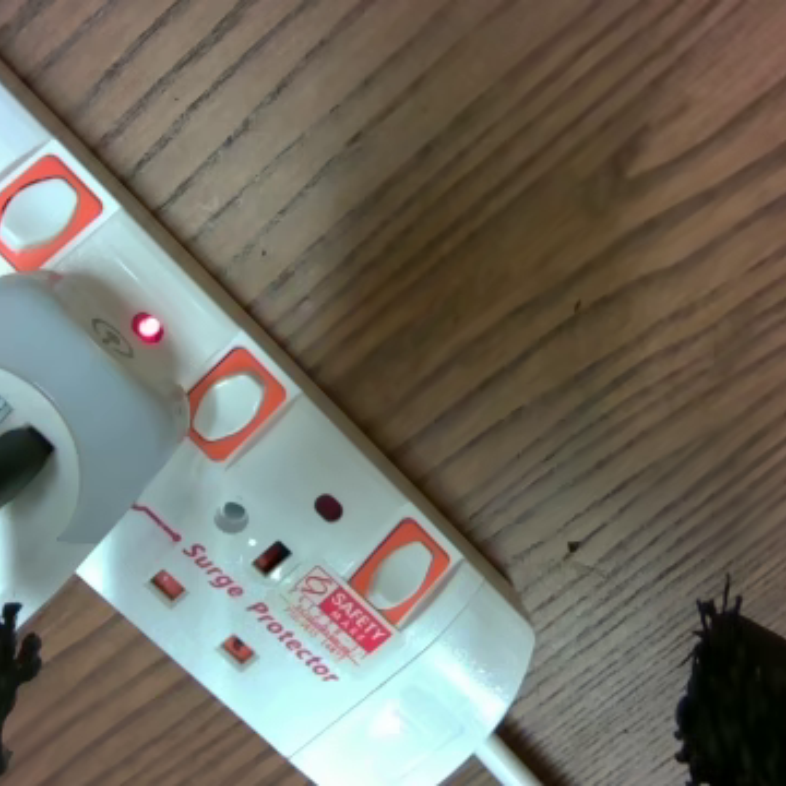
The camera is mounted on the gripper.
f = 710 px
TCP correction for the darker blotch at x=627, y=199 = Right 63 mm, up 43 mm.
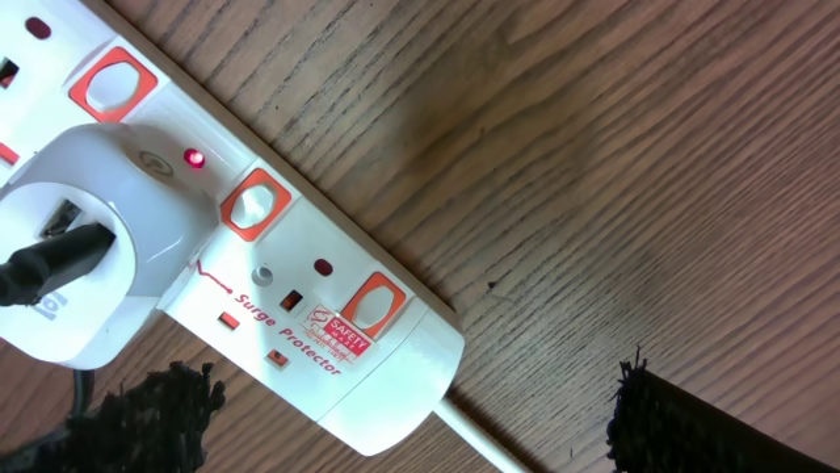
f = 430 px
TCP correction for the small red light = Left 72 mm, up 37 mm.
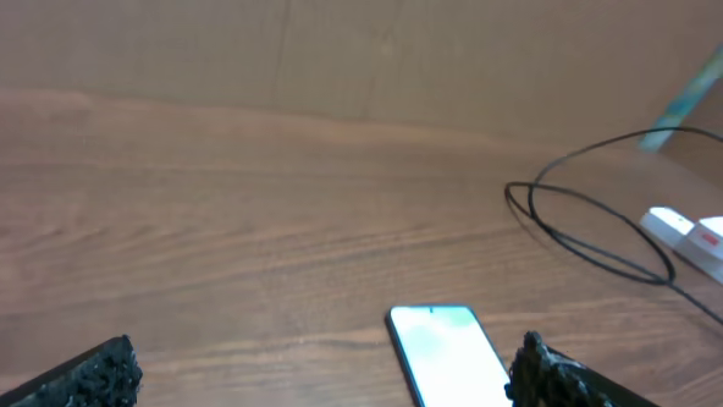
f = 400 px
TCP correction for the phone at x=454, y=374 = Right 83 mm, down 139 mm.
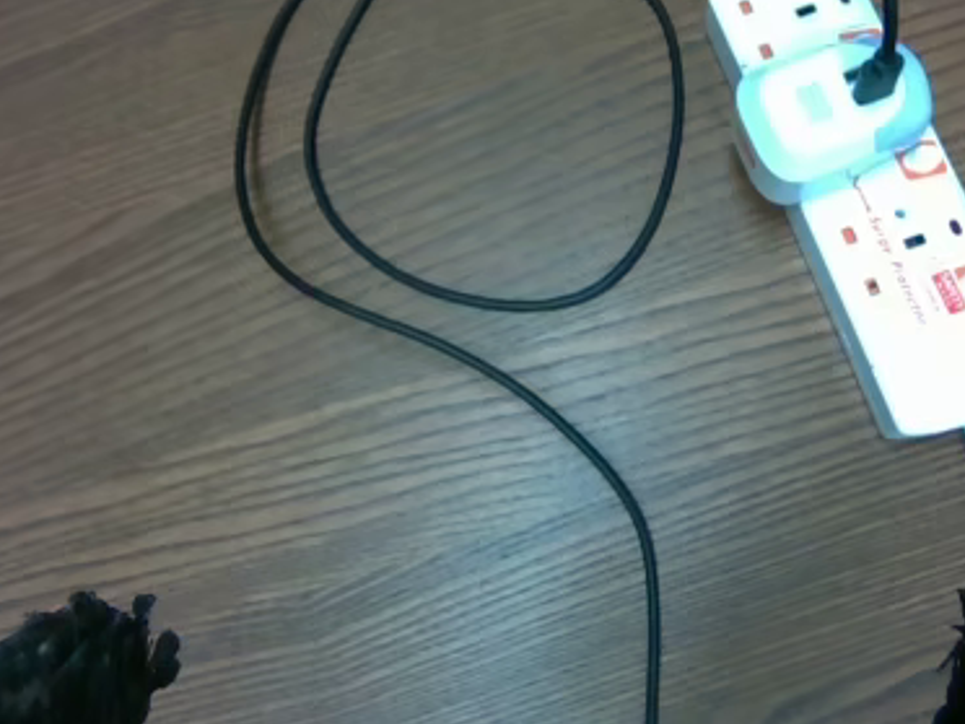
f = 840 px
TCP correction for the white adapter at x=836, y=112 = Right 101 mm, up 20 mm.
